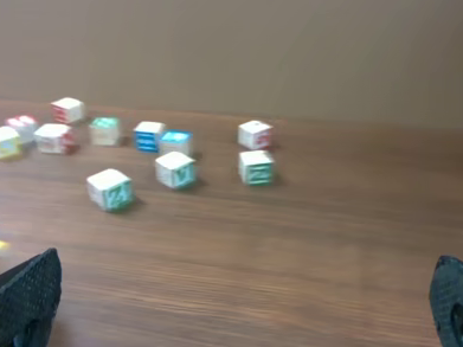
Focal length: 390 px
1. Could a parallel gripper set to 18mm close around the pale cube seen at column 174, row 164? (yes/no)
no
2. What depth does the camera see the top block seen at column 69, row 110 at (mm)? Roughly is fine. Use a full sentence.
From the viewpoint of this photo, the top block seen at column 69, row 110 is 591mm away.
